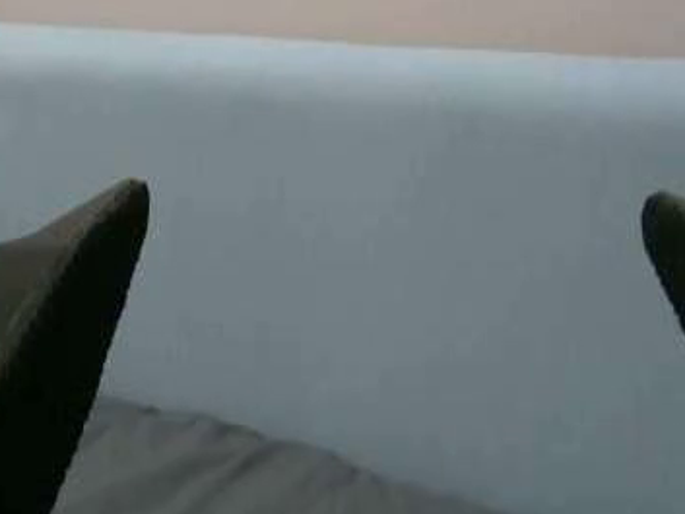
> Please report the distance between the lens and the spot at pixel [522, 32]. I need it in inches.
26.2 in.
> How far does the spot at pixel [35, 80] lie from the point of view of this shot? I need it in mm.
643 mm.
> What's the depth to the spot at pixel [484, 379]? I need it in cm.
58.8 cm.
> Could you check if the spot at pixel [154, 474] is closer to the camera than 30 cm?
Nope.
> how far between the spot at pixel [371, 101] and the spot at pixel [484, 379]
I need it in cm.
21.9 cm.
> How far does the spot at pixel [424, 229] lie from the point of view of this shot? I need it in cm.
55.7 cm.
